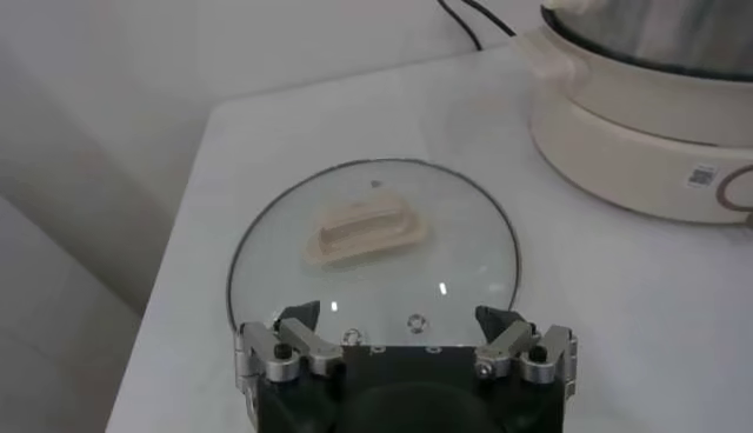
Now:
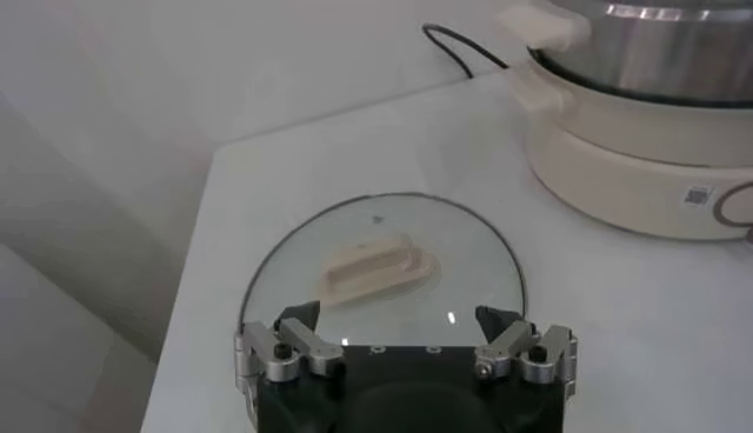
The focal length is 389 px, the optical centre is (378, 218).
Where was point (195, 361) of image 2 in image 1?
[181, 313]
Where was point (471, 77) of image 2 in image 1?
[480, 49]
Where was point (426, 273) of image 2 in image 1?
[421, 238]
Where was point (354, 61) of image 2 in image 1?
[361, 22]
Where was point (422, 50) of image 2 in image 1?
[433, 16]
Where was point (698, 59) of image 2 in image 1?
[722, 27]
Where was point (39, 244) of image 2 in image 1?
[26, 192]
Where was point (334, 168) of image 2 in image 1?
[334, 131]
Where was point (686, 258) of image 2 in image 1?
[684, 240]
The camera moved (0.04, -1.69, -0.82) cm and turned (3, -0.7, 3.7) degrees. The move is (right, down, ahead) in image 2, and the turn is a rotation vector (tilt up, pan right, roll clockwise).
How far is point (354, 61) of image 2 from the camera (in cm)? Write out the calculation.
Match in image 1: (361, 22)
Lens distortion: small
With the camera's turn undone = (361, 22) rotated by (-3, 0.7, -3.7) degrees = (354, 48)
Shift in y = 48 - 61 = -13 px
Pixels from centre = 48 - 218 = -170 px
Depth = (focal length * move down - pixels from centre * move ahead) / shift = (389 * (-1.69) - (-170) * (-0.82)) / (-13) = (-657.41 - 139.4) / (-13) = -796.81 / (-13) = 61.3 cm
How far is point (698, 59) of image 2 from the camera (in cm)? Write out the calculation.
Match in image 1: (722, 27)
Lens distortion: small
With the camera's turn undone = (722, 27) rotated by (-3, 0.7, -3.7) degrees = (709, 28)
Shift in y = 28 - 59 = -31 px
Pixels from centre = 28 - 218 = -190 px
Depth = (focal length * move down - pixels from centre * move ahead) / shift = (389 * (-1.69) - (-190) * (-0.82)) / (-31) = (-657.41 - 155.8) / (-31) = -813.21 / (-31) = 26.2 cm
